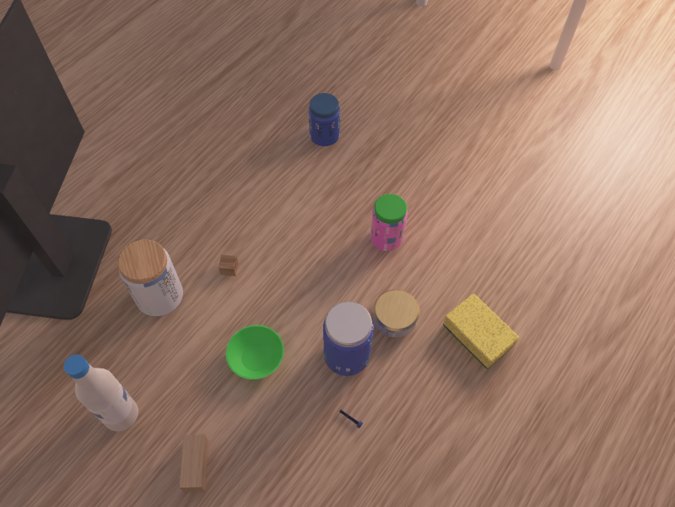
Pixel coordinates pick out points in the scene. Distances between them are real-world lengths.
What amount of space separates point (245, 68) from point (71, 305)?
690 mm

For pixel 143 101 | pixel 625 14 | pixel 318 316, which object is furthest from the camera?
pixel 625 14

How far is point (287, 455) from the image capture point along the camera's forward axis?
3.524 ft

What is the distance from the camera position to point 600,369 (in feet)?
3.792

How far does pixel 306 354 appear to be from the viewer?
1.166 metres

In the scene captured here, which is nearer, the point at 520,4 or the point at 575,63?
the point at 575,63

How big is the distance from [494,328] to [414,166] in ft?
1.356

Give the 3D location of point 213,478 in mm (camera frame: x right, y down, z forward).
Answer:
(-202, 367, 1055)

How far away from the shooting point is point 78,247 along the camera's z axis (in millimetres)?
1267

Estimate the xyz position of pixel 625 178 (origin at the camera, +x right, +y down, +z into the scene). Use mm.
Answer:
(613, -159, 1376)

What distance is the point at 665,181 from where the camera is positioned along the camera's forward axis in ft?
4.505

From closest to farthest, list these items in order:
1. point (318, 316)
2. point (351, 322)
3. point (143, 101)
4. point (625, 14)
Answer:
point (351, 322), point (318, 316), point (143, 101), point (625, 14)

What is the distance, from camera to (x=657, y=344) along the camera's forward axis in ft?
3.877

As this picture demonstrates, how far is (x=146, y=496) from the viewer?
104.0 cm

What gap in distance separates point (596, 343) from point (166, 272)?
0.783m

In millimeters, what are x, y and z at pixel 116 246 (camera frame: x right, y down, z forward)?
(-437, -14, 1280)

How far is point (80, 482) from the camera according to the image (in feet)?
3.443

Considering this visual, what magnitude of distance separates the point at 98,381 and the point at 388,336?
1.654ft

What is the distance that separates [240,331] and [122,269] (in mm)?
228

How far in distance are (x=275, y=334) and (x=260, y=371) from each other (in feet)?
0.230

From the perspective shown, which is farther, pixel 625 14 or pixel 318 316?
pixel 625 14

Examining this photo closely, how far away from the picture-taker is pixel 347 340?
102.9 centimetres
